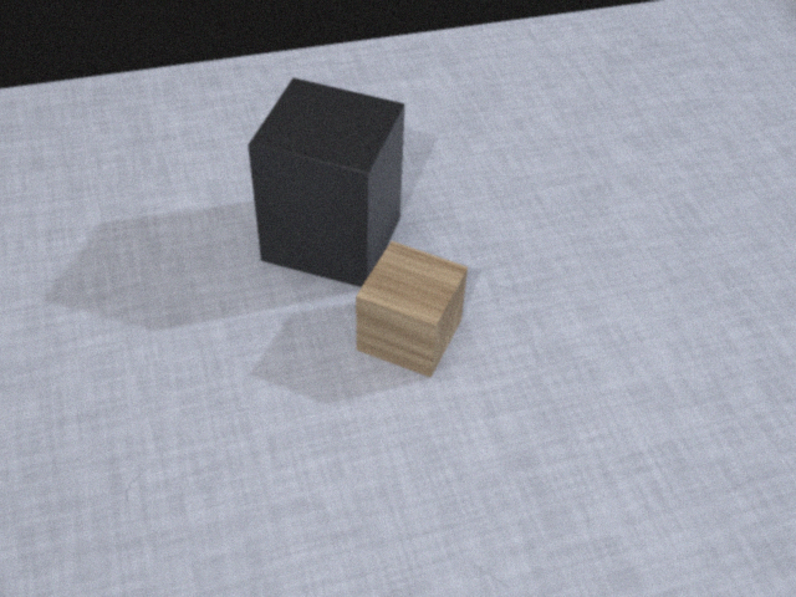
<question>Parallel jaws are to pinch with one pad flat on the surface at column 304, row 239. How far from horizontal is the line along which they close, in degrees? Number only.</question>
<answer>0</answer>
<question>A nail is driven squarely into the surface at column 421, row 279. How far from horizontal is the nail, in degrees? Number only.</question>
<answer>90</answer>
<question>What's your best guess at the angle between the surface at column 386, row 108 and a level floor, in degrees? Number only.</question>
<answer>0</answer>
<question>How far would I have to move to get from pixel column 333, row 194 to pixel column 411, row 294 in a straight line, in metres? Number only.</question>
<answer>0.042</answer>
